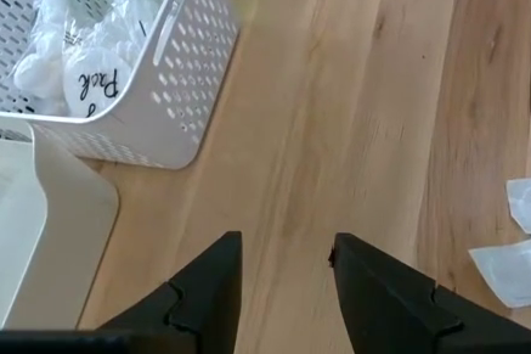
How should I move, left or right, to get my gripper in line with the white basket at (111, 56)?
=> left
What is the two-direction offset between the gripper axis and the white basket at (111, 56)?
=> 102 millimetres left / 49 millimetres up
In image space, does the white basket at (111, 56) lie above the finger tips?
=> yes
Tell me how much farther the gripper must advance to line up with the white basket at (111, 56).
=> roughly 168 millimetres
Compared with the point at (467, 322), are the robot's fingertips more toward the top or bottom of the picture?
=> top
